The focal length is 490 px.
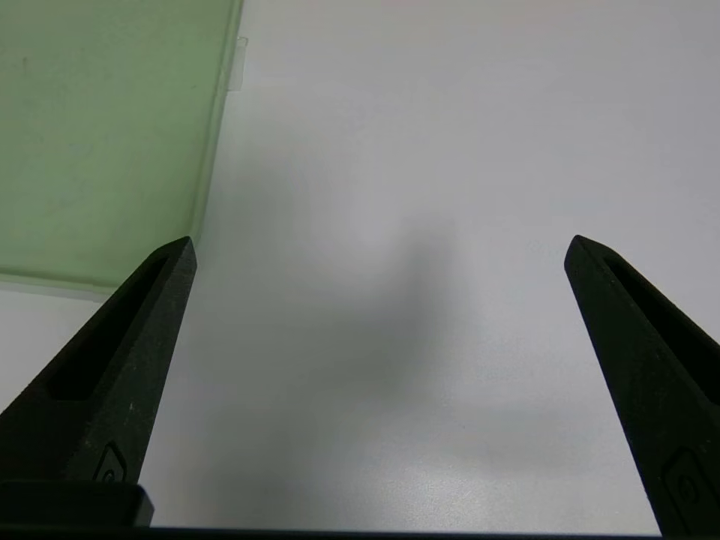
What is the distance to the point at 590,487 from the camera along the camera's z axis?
20.6cm

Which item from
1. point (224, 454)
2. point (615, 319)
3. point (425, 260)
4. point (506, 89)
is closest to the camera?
point (615, 319)

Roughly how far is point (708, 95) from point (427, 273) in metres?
0.17

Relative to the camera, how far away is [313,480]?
20.3 centimetres

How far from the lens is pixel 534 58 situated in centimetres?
25.1

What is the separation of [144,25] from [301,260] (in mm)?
152

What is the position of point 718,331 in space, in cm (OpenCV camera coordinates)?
(15.9, 2.7, 22.2)

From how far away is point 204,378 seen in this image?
0.21 m

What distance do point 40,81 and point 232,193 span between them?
0.12m

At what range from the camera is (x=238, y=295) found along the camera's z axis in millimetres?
220

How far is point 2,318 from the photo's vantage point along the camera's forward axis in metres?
0.21

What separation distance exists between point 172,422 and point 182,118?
14.5 centimetres

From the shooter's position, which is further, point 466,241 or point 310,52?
point 310,52

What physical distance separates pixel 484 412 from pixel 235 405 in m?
0.11

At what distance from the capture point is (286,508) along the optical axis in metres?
0.20

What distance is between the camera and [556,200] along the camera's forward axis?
0.768 feet

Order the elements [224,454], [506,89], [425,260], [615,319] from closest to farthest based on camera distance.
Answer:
[615,319] → [224,454] → [425,260] → [506,89]

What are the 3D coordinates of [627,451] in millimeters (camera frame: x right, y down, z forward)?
(113, 77, 210)

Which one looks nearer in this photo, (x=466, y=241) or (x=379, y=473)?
(x=379, y=473)

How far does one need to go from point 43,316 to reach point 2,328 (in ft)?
0.06

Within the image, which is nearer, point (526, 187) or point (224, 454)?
point (224, 454)

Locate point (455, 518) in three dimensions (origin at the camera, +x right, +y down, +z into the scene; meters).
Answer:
(0.039, 0.103, 0.202)

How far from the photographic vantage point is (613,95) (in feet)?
0.81
